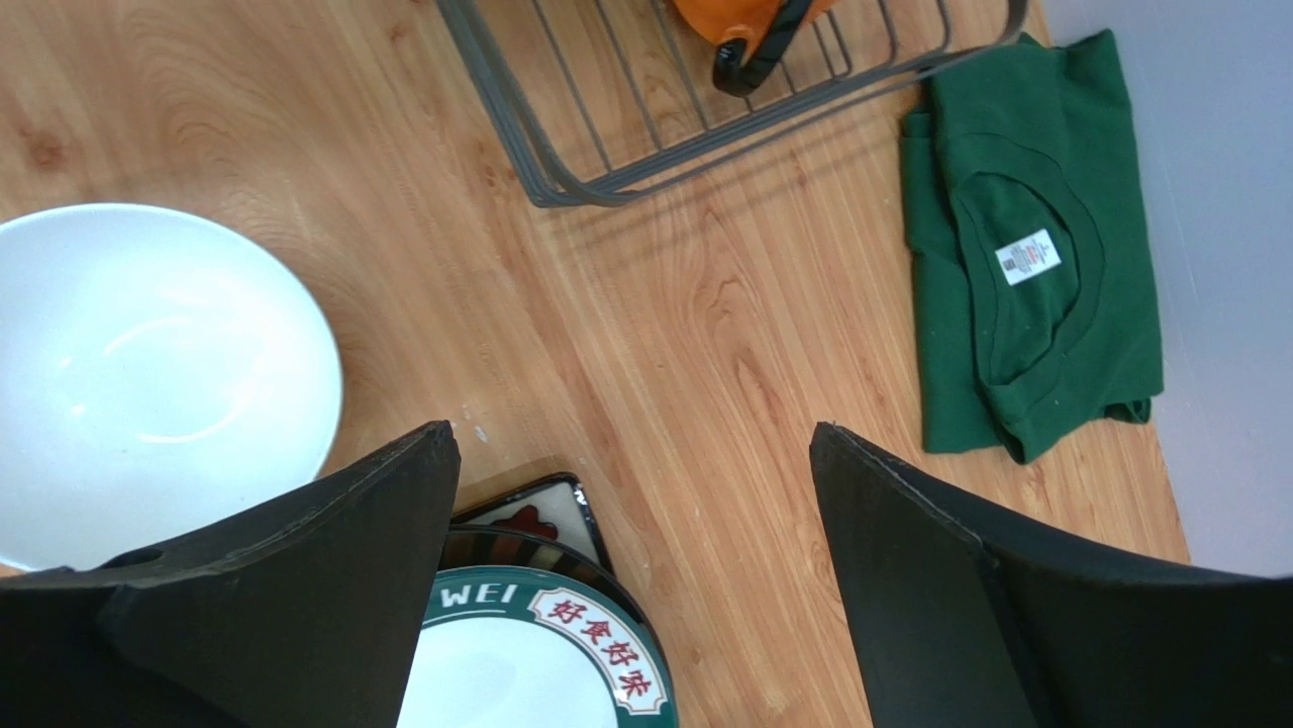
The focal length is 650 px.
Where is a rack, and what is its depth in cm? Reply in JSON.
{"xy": [617, 124], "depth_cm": 33.8}
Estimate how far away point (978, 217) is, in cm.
42.2
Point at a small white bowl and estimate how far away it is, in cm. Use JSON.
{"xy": [173, 362], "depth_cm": 25.3}
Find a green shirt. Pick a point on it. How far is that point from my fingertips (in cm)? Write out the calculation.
Where the fingertips would meet: pixel (635, 436), depth ≈ 14.9 cm
Green shirt: pixel (1043, 345), depth ≈ 44.2 cm
Forward = object depth - fingertip depth = 44.2 - 14.9 = 29.3 cm
Right of the fingertips ≈ 27.8 cm
Down from the fingertips ≈ -2.8 cm
Straight-line distance = sqrt(forward^2 + right^2 + down^2) = sqrt(29.3^2 + 27.8^2 + (-2.8)^2) = 40.5 cm
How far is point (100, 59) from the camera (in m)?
0.249
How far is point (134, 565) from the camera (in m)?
0.070
